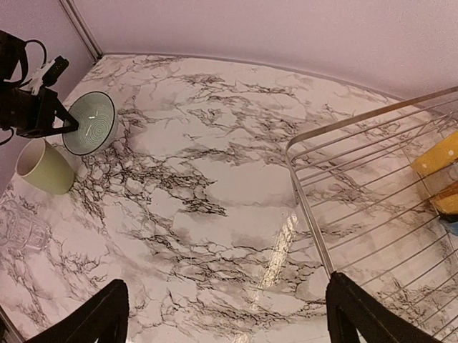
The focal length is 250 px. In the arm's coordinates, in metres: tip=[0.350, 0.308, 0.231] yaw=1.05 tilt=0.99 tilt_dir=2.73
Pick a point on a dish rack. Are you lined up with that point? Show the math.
Dish rack: at (371, 193)
Where the gripper would land if it went straight down: (253, 298)
Gap right in the picture ≈ 0.184 m
Gap up in the picture ≈ 0.127 m
Picture right, in the arm's axes = (cos(yaw), sin(yaw)) = (cos(1.05), sin(1.05)) = (0.498, 0.867)
Picture up, in the arm's axes = (-sin(yaw), cos(yaw)) = (-0.867, 0.498)
Move = gap right * picture right + gap up * picture up = 0.184 * (0.498, 0.867) + 0.127 * (-0.867, 0.498) = (-0.018, 0.223) m
New position = tip + move = (0.350, 0.308) + (-0.018, 0.223) = (0.332, 0.531) m
Length of the move = sqrt((-0.018)^2 + 0.223^2) = 0.224 m
Lined up (within 0.02 m)? 0.224 >= 0.02, so no
